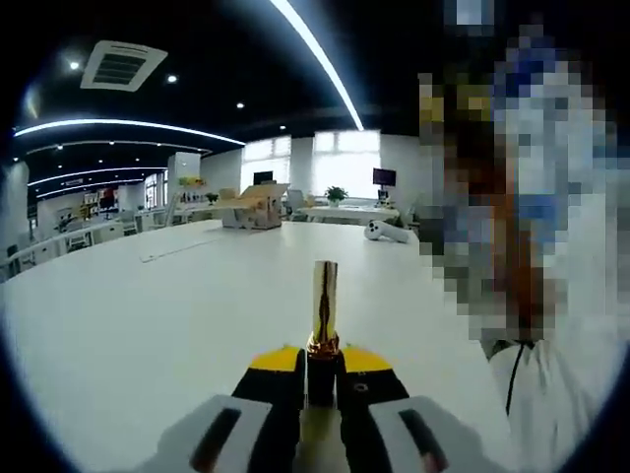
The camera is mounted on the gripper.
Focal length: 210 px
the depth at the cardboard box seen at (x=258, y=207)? 73.1 cm.
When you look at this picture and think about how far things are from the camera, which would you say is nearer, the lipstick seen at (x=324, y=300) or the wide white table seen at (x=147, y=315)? The lipstick.
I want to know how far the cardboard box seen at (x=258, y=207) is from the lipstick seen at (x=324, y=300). 70.2 cm.
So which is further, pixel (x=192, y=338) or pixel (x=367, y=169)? Pixel (x=367, y=169).
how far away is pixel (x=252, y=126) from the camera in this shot 412.3 cm.
